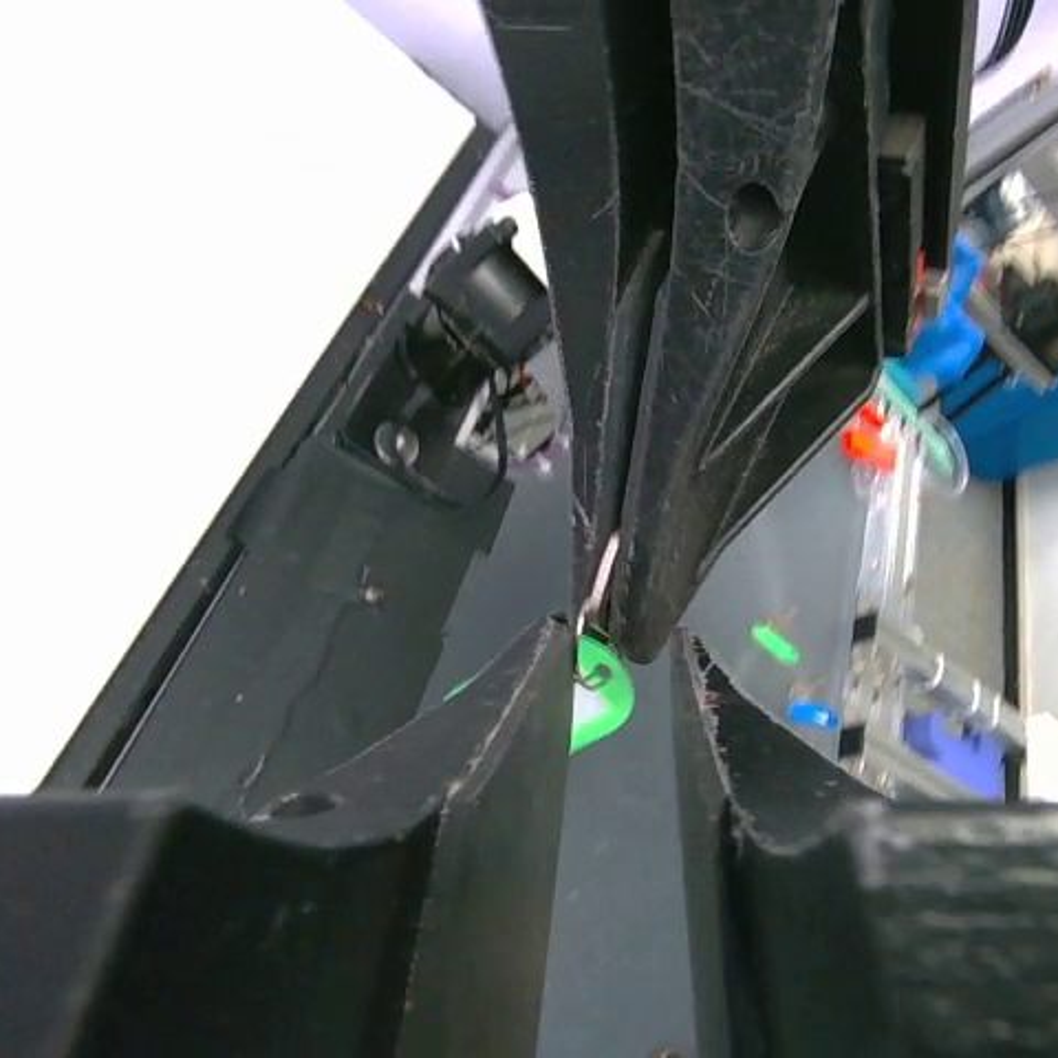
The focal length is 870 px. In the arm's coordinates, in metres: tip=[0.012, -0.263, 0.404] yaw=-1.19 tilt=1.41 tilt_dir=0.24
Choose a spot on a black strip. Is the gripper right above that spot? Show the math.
Black strip: pixel (120, 706)
Going straight down, the gripper lands at: (612, 641)
Offset right in the picture ≈ -0.023 m
Offset up in the picture ≈ 0.067 m, ignoring height (the point only appears below the landing spot because of the viewpoint)
Picture right, in the arm's axes = (cos(yaw), sin(yaw)) = (cos(-1.19), sin(-1.19)) = (0.372, -0.928)
Picture up, in the arm's axes = (-sin(yaw), cos(yaw)) = (0.928, 0.372)
Move = offset right × picture right + offset up × picture up = -0.023 × (0.372, -0.928) + 0.067 × (0.928, 0.372) = (0.054, 0.046) m
Goal = tip + move = (0.012, -0.263) + (0.054, 0.046) = (0.066, -0.217) m
Length of the move = √(0.054² + 0.046²) = 0.071 m
Lined up (within 0.02 m)? 0.071 ≥ 0.02, so no
